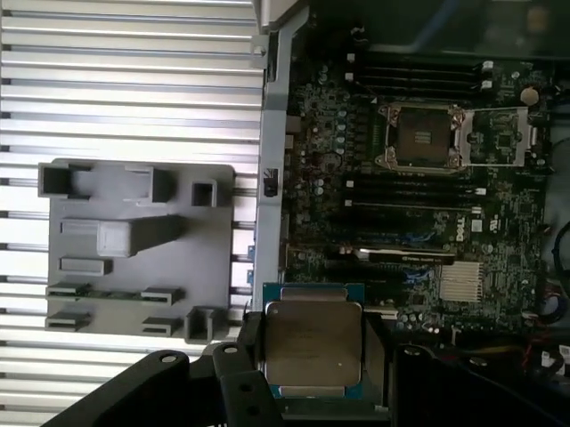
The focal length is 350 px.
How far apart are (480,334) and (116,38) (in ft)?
1.79

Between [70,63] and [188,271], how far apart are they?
0.29 metres

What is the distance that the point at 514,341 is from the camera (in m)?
0.37

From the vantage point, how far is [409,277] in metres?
0.39

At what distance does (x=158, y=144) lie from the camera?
41.8cm

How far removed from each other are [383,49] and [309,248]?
0.770 ft

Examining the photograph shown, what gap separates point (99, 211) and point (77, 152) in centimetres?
7.7

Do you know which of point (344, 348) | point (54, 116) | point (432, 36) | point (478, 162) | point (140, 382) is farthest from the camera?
point (54, 116)

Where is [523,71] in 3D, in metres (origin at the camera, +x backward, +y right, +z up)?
(-0.388, 0.265, 0.163)

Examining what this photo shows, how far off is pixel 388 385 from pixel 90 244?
0.40m

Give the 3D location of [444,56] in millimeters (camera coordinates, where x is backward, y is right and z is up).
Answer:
(-385, 175, 178)

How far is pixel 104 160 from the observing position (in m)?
0.41

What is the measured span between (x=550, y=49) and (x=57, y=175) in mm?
552

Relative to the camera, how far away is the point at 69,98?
16.45 inches

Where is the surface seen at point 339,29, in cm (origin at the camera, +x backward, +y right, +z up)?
(-34.6, 5.3, 18.6)

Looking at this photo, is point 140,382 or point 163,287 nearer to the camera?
point 140,382

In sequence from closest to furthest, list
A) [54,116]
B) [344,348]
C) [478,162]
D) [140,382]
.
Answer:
[140,382] → [344,348] → [478,162] → [54,116]

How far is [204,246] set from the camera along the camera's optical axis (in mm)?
416

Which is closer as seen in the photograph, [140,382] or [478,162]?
[140,382]

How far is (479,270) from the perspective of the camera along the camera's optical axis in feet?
1.29

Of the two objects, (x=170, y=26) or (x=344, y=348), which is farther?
(x=170, y=26)

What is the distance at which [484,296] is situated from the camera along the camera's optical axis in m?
0.40

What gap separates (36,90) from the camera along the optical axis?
16.46 inches
